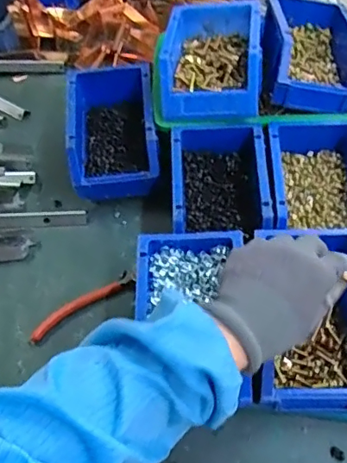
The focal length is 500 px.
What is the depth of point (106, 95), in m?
0.572
